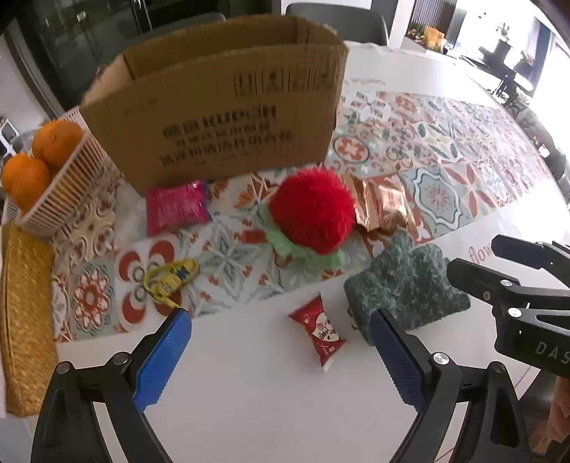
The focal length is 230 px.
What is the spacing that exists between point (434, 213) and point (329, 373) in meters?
0.23

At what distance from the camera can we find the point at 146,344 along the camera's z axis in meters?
0.07

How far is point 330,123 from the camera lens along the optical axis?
0.703 ft

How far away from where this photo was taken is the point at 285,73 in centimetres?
15.4

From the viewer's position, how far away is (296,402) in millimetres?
168

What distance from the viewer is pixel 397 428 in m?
0.15

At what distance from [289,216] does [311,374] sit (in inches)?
5.55

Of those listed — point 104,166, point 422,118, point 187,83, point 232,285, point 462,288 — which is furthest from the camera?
point 422,118

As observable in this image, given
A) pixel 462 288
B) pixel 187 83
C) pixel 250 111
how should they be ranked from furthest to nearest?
pixel 250 111 > pixel 187 83 > pixel 462 288

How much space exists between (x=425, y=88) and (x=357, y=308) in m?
0.54

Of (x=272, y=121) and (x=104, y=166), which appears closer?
(x=272, y=121)

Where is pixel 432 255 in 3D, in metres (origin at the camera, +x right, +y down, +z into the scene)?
(0.149, 0.022, 0.201)

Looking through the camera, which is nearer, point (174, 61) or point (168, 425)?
point (168, 425)

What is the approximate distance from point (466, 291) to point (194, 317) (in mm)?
222

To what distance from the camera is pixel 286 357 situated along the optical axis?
187mm

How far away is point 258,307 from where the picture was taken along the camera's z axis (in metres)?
0.21

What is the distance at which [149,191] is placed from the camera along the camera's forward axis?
23.4 centimetres

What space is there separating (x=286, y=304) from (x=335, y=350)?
62mm

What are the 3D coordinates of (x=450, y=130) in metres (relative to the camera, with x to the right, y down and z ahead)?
(0.316, -0.200, 0.335)

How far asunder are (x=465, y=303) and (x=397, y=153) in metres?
0.22

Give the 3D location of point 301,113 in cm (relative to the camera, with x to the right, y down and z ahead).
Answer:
(1.6, -10.9, 19.6)

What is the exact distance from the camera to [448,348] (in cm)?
18.5

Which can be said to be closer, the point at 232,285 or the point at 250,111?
the point at 250,111
